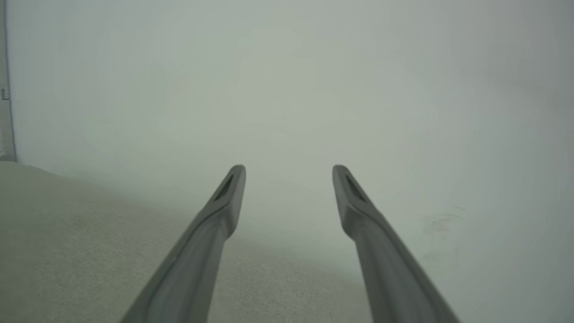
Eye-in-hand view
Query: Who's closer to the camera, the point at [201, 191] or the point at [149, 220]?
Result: The point at [149, 220]
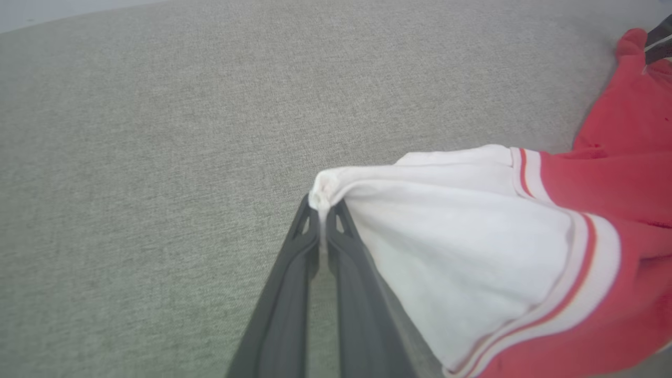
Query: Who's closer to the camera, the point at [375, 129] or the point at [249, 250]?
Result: The point at [249, 250]
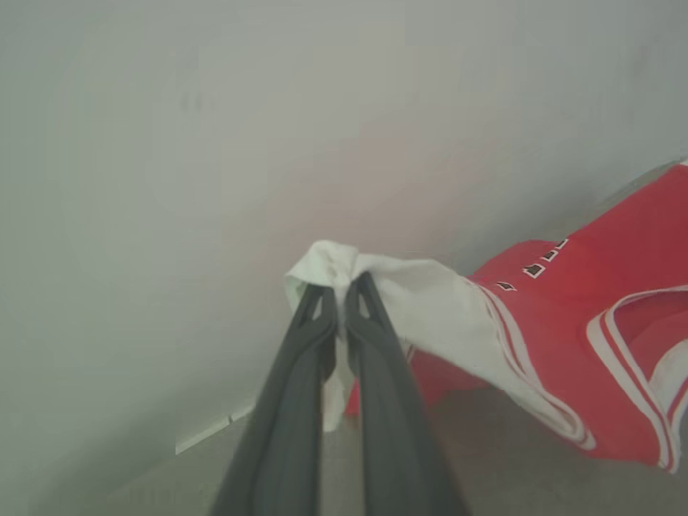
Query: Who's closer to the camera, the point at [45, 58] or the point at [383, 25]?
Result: The point at [45, 58]
